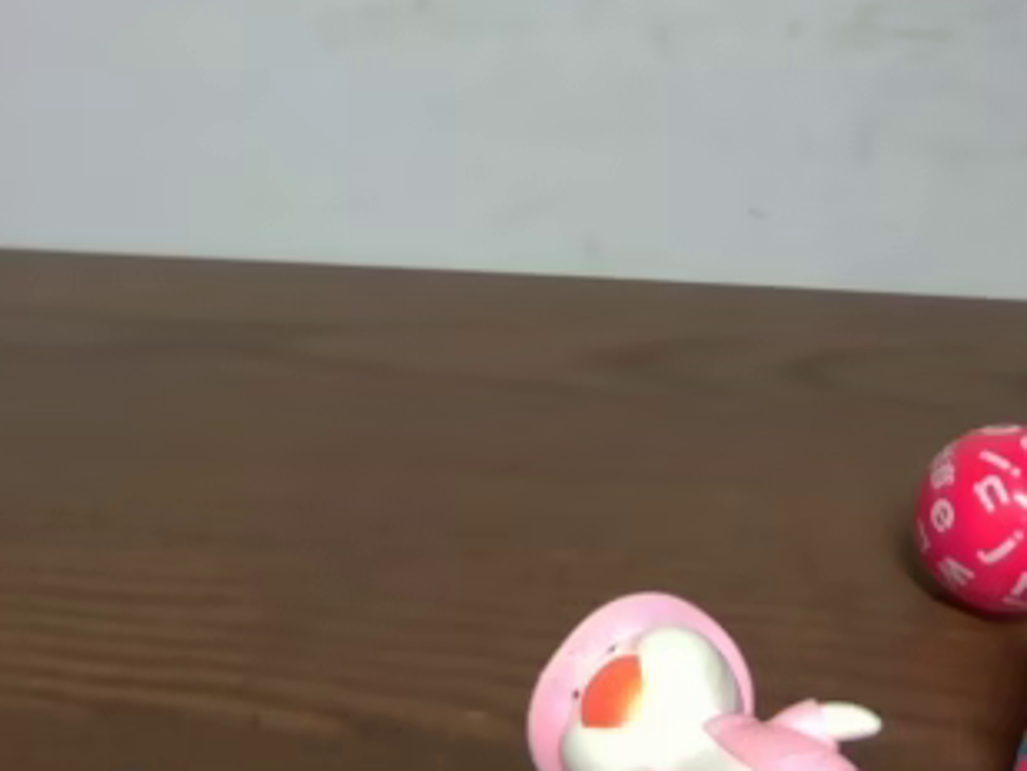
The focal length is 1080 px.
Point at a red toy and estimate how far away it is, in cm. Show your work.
Position in the image: (1012, 500)
Edges: (1010, 427), (1010, 613)
Span in pixels = 613 - 427 = 186 px
Physical span ~ 6.2 cm
Distance = focal length * physical span / span in pixels = 1080 * 6.2 / 186 = 36.0 cm
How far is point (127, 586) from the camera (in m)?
0.37
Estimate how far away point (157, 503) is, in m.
0.41
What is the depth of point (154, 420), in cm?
46.4
